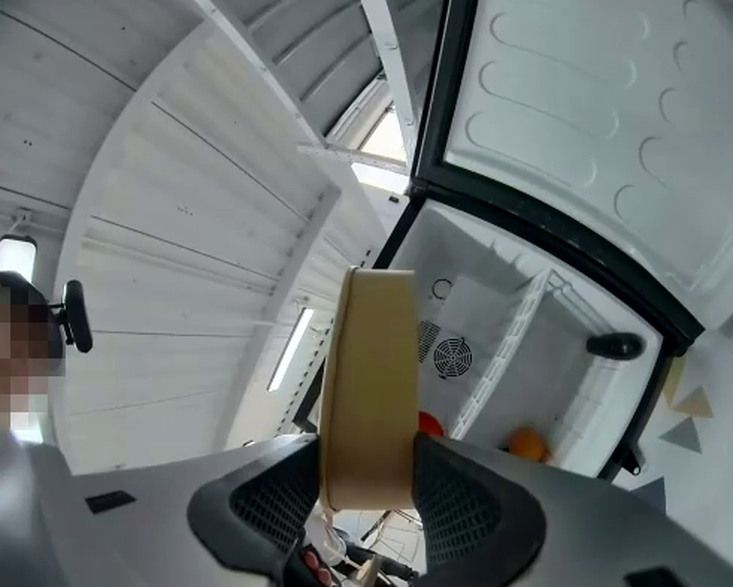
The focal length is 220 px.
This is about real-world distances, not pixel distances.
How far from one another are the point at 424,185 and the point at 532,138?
0.14m

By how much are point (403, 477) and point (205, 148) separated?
184.5cm

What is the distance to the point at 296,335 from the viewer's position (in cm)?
244.7

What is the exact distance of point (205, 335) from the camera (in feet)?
5.79

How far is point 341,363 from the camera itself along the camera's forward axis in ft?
0.33

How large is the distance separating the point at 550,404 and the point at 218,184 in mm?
2018

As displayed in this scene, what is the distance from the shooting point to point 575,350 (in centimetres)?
35.6

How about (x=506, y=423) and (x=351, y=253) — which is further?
(x=351, y=253)

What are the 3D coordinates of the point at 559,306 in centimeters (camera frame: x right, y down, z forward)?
(33.4, 1.4, 32.3)

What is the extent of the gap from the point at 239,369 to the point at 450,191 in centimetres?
277.4

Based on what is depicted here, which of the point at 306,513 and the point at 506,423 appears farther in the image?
the point at 506,423

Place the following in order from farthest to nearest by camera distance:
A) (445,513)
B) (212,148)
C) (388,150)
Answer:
(388,150)
(212,148)
(445,513)

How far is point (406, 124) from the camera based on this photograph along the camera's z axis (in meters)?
0.53

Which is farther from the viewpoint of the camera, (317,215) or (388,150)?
(388,150)

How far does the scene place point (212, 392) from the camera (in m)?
2.04

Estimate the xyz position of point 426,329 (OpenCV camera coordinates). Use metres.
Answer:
(0.128, 0.076, 0.470)

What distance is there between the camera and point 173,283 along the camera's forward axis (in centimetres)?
135.5

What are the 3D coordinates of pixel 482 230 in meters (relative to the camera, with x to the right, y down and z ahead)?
(0.158, -0.088, 0.288)

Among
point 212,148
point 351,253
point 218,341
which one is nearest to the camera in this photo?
point 212,148

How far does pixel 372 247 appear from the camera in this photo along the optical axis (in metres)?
3.87

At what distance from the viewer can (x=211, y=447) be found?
7.306ft

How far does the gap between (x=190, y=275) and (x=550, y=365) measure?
2043 mm
